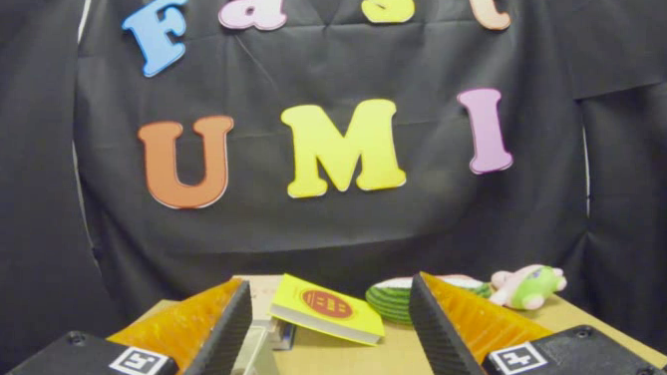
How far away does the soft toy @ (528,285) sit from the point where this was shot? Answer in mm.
Looks like 607 mm.
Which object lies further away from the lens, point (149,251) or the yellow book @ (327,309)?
Point (149,251), I'd say.
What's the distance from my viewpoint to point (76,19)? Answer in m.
0.82 m from the camera.
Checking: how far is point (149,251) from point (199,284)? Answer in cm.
Somewhere around 21 cm.
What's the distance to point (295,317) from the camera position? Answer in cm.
The camera is 62 cm from point (295,317).
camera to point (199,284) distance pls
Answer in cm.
Estimated at 94 cm.
